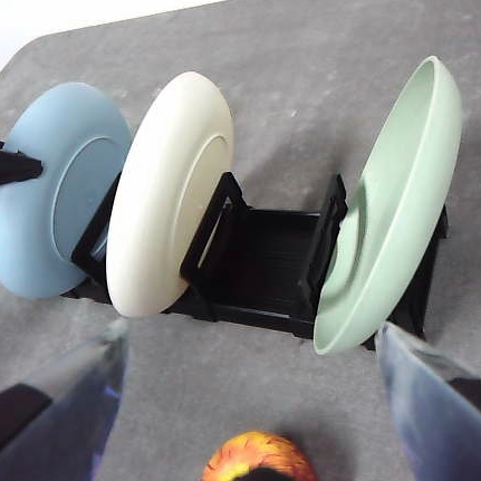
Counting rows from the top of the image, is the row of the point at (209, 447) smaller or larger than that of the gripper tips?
larger
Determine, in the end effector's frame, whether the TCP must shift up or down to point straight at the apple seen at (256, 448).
down
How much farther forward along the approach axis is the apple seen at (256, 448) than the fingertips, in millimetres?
123 mm
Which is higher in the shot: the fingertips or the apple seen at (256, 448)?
the fingertips
